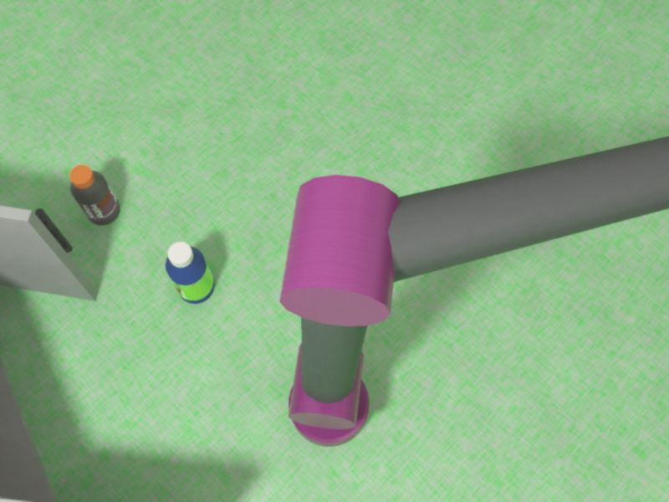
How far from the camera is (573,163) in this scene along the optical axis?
0.658 metres

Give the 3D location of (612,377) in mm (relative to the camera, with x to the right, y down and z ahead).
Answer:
(371, 169, 1092)

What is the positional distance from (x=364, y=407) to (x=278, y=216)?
316mm

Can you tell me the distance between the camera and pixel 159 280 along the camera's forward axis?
3.810 ft

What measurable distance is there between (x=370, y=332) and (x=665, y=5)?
73.9cm

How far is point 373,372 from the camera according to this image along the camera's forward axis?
110.2 cm

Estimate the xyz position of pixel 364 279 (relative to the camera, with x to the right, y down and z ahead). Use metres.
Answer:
(0.020, 0.020, 0.556)

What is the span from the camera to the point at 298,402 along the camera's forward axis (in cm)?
93.9

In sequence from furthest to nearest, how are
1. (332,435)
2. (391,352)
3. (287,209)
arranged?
(287,209) > (391,352) > (332,435)

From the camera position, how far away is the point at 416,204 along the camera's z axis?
601 mm

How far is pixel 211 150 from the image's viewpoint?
124.4cm

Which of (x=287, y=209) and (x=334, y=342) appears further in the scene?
(x=287, y=209)

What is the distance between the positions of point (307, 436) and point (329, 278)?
0.534 meters

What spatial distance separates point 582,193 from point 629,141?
65.4 centimetres

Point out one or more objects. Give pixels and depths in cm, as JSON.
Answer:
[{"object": "bottle", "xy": [189, 273], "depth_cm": 106.2}]

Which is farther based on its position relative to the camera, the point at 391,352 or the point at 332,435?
the point at 391,352

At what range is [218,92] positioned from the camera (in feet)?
4.217

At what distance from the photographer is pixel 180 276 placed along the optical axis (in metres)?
1.063
